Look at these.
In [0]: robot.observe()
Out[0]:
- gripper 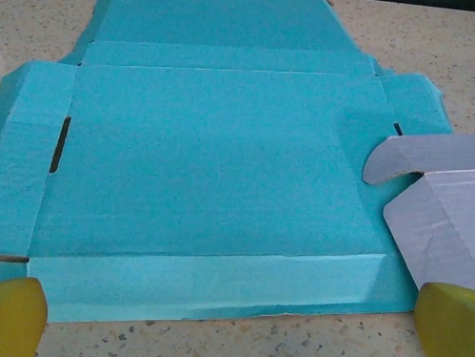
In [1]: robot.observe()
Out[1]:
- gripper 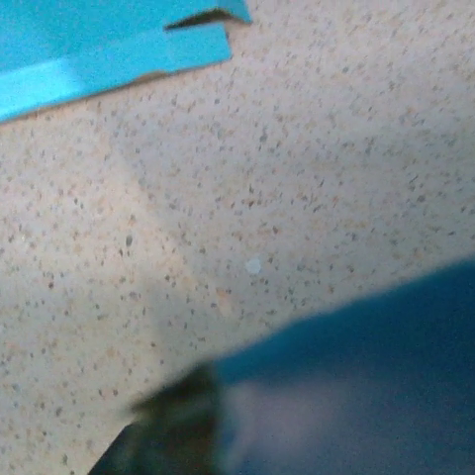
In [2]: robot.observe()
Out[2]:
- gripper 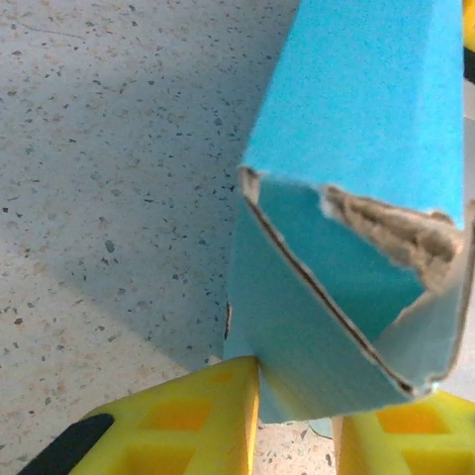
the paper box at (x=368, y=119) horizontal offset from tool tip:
Right 0.9 centimetres.
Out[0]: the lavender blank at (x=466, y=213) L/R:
Right.
